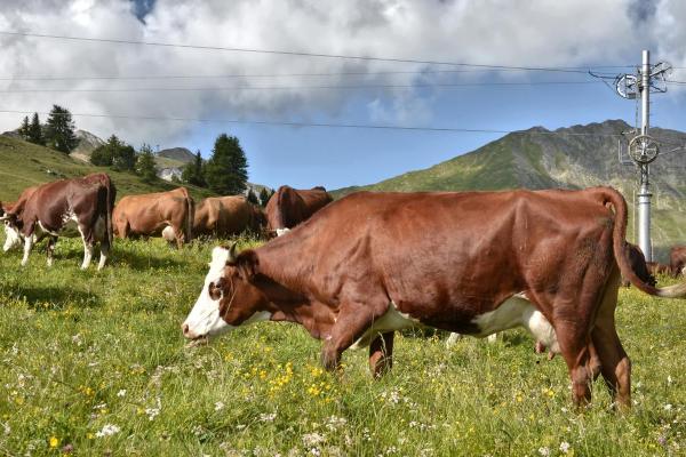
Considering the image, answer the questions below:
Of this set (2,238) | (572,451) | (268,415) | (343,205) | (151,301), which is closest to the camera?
(572,451)

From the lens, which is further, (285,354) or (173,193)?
(173,193)

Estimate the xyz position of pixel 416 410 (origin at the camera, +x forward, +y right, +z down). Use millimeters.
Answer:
(4512, 529, 1308)

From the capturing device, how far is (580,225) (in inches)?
234

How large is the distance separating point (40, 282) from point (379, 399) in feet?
36.4

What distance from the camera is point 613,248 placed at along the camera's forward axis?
595cm

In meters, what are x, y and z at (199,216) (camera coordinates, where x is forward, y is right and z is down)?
(26.25, -5.99, -0.50)

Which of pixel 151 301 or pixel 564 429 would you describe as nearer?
pixel 564 429

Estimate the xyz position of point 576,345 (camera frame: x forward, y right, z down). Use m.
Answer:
(5.79, 2.15, 1.08)

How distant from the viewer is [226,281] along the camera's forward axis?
24.9 ft

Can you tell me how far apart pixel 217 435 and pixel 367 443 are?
99cm

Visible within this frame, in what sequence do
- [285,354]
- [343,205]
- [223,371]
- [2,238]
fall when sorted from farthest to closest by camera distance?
1. [2,238]
2. [285,354]
3. [343,205]
4. [223,371]

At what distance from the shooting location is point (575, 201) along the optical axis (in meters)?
6.16

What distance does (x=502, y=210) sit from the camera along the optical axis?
6117 millimetres

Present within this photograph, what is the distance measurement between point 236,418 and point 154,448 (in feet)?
2.25

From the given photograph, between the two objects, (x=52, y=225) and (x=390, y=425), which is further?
(x=52, y=225)

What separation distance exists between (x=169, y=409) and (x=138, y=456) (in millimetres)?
745

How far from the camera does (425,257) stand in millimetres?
6223

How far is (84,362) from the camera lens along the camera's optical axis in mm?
5609

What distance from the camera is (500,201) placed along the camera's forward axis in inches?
246

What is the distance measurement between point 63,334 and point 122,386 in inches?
145

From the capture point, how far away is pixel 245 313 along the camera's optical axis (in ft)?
25.0

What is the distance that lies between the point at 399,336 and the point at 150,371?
4.92m
